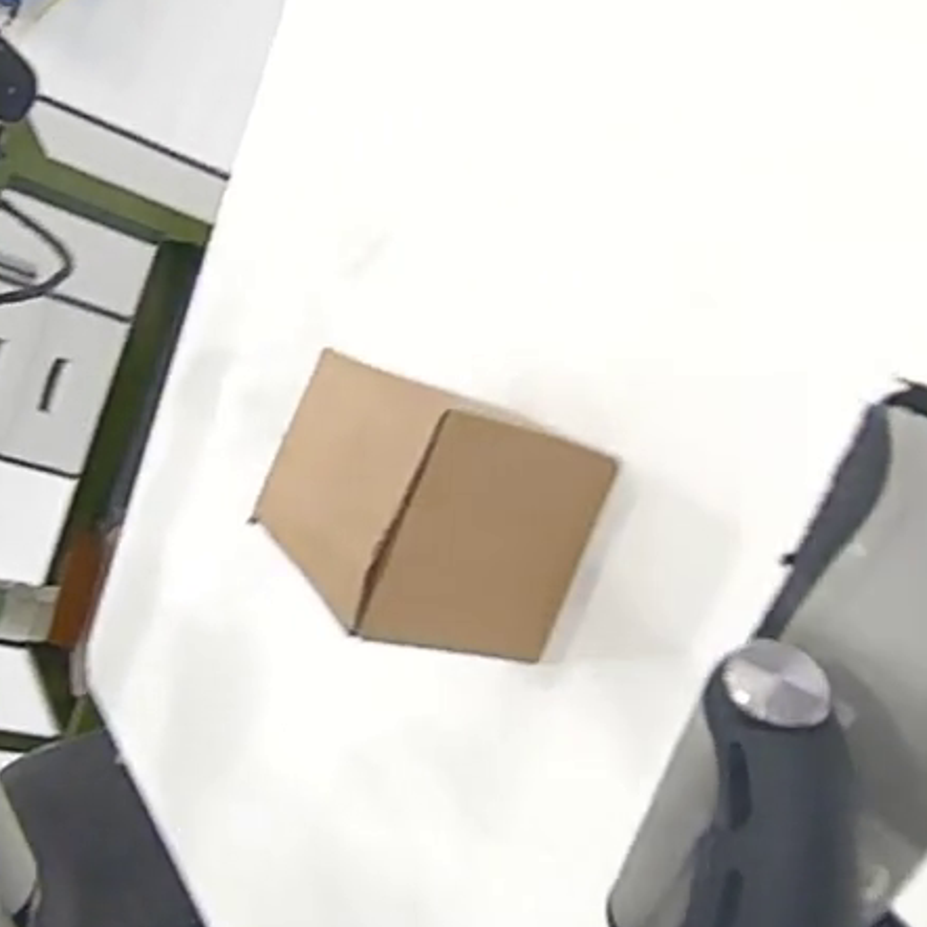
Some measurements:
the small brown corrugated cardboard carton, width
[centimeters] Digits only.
8.2
